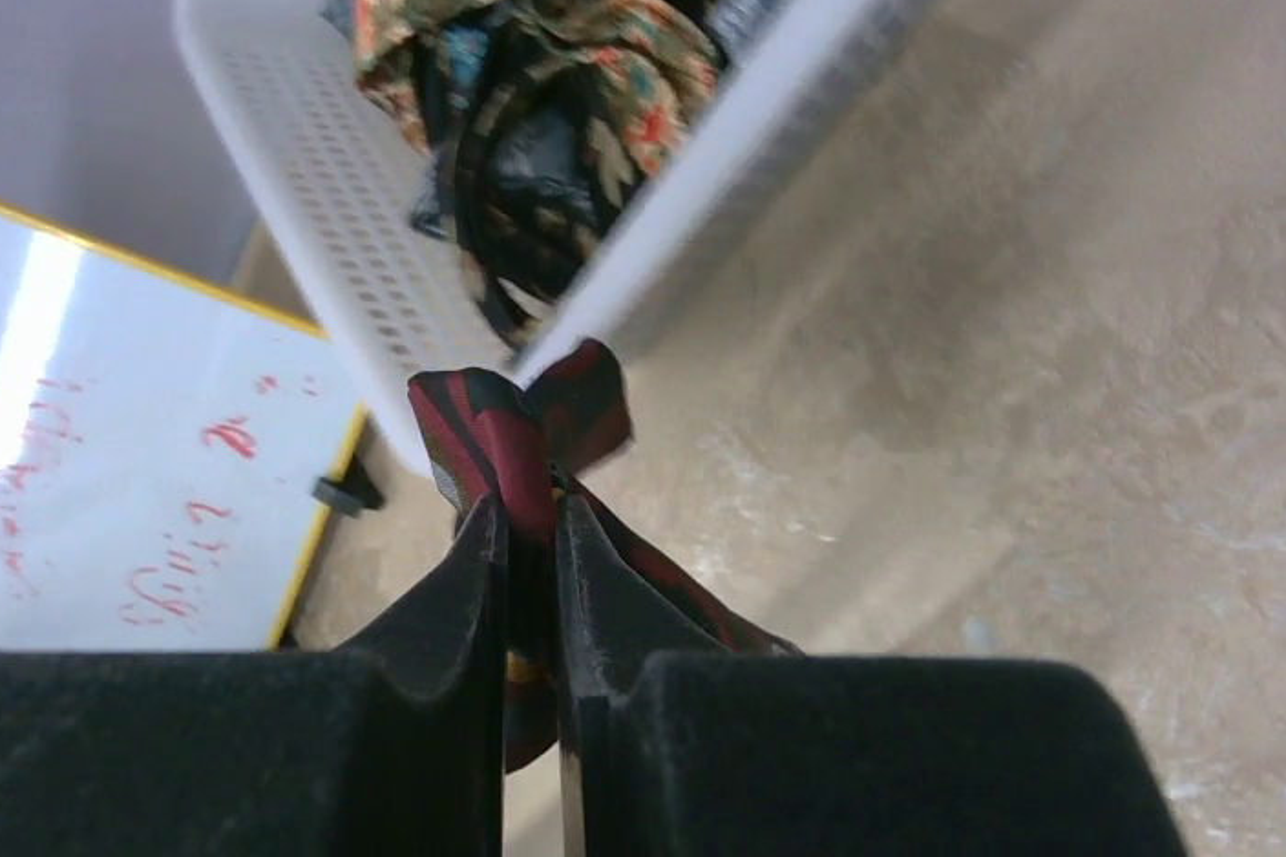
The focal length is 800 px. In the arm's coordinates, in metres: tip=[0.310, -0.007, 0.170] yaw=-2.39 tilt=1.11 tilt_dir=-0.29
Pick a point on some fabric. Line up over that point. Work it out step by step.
Fabric: pixel (514, 437)
Spot straight below the gripper: (892, 470)
Gap right in the picture ≈ 0.004 m
Gap up in the picture ≈ 0.014 m
Picture right, in the arm's axes = (cos(yaw), sin(yaw)) = (cos(-2.39), sin(-2.39)) = (-0.731, -0.683)
Picture up, in the arm's axes = (-sin(yaw), cos(yaw)) = (0.683, -0.731)
Move = gap right · picture right + gap up · picture up = 0.004 · (-0.731, -0.683) + 0.014 · (0.683, -0.731) = (0.007, -0.013) m
Goal = tip + move = (0.310, -0.007) + (0.007, -0.013) = (0.317, -0.020) m
Length of the move = √(0.007² + (-0.013)²) = 0.015 m
Lined up already (within 0.02 m)? 0.015 < 0.02, so yes
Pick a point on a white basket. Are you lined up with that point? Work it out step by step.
White basket: pixel (326, 161)
Spot straight below the gripper: (892, 470)
Gap right in the picture ≈ -0.233 m
Gap up in the picture ≈ 0.140 m
Picture right, in the arm's axes = (cos(yaw), sin(yaw)) = (cos(-2.39), sin(-2.39)) = (-0.731, -0.683)
Picture up, in the arm's axes = (-sin(yaw), cos(yaw)) = (0.683, -0.731)
Move = gap right · picture right + gap up · picture up = -0.233 · (-0.731, -0.683) + 0.140 · (0.683, -0.731) = (0.266, 0.057) m
Goal = tip + move = (0.310, -0.007) + (0.266, 0.057) = (0.576, 0.050) m
Length of the move = √(0.266² + 0.057²) = 0.272 m
Lined up (within 0.02 m)? 0.272 ≥ 0.02, so no
